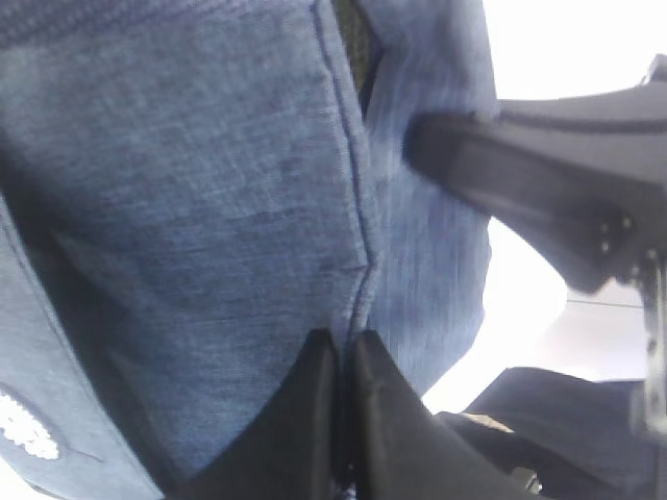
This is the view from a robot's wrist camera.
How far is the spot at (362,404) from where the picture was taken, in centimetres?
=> approximately 9 centimetres
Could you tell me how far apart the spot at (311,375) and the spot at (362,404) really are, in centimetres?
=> approximately 1 centimetre
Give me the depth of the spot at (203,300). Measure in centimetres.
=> approximately 12 centimetres
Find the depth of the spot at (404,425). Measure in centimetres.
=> approximately 8 centimetres
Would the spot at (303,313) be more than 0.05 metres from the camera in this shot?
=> yes
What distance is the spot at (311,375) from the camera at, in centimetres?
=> approximately 9 centimetres
